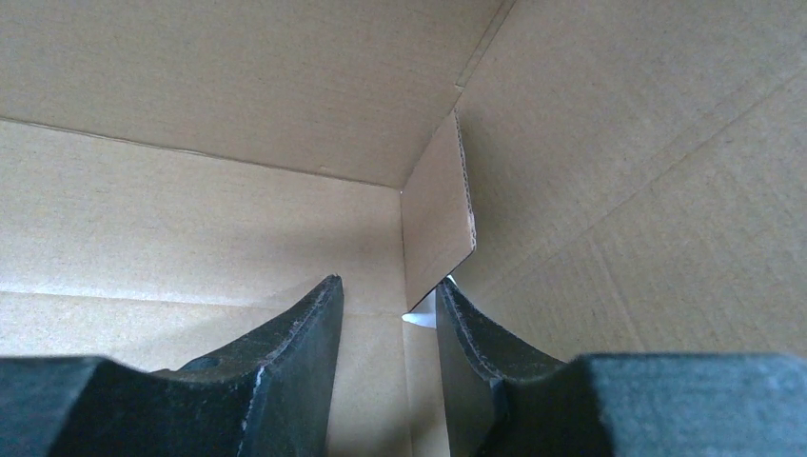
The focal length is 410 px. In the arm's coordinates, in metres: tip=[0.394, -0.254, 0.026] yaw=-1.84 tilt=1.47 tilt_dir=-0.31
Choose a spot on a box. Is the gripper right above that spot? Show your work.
Box: pixel (220, 128)
Going straight down, the gripper lands at: (374, 301)
Error right in the image: about -0.068 m
Error up in the image: about 0.049 m
Image right, in the arm's axes = (cos(yaw), sin(yaw)) = (cos(-1.84), sin(-1.84)) = (-0.266, -0.964)
Image up, in the arm's axes = (-sin(yaw), cos(yaw)) = (0.964, -0.266)
Move = error right * image right + error up * image up = -0.068 * (-0.266, -0.964) + 0.049 * (0.964, -0.266) = (0.065, 0.053) m
New position = tip + move = (0.394, -0.254) + (0.065, 0.053) = (0.459, -0.201) m
Length of the move = sqrt(0.065^2 + 0.053^2) = 0.084 m
Lined up (within 0.02 m)? 0.084 >= 0.02, so no
